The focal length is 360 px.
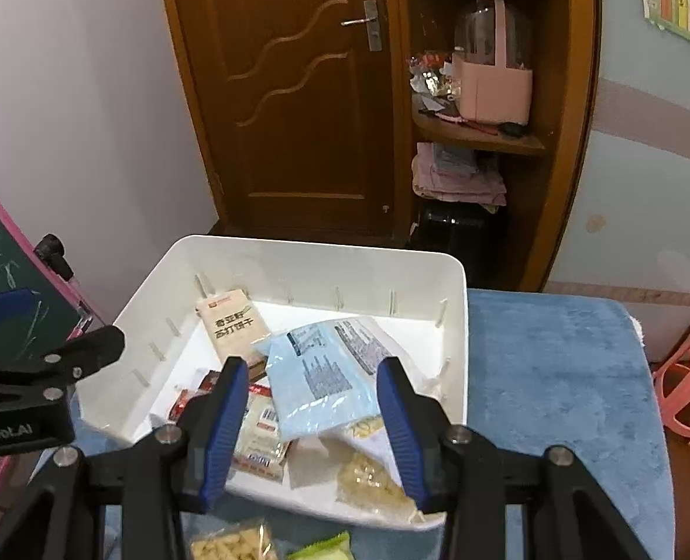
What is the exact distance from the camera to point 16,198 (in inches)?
23.79

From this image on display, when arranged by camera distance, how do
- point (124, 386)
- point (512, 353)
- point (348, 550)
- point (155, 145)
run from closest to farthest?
point (348, 550), point (124, 386), point (512, 353), point (155, 145)

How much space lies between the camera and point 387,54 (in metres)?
1.071

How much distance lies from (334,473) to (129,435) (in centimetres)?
20.7

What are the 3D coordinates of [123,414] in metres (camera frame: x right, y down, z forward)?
(-0.219, 0.139, 0.292)

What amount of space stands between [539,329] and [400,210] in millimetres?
1177

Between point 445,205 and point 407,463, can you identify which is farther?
point 445,205

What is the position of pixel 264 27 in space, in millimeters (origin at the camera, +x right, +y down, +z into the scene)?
(-273, -931, 1052)

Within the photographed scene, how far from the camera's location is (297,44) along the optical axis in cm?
108.9

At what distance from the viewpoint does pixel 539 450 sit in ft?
0.860

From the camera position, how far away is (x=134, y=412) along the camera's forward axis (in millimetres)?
305

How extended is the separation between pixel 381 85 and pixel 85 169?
3.427 ft

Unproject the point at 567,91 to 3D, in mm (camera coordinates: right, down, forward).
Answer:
(426, -344, 504)

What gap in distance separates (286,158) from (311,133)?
16.7 cm

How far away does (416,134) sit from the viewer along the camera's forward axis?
4.087ft

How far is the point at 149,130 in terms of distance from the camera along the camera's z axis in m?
1.089

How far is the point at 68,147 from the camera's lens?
74.8cm

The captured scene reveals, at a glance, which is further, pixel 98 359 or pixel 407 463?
pixel 98 359

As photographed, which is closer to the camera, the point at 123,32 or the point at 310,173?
the point at 123,32

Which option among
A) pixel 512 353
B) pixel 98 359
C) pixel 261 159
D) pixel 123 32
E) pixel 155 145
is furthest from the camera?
pixel 261 159

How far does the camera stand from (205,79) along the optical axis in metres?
1.217

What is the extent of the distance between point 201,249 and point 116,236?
2.862ft

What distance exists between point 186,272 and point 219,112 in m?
1.206
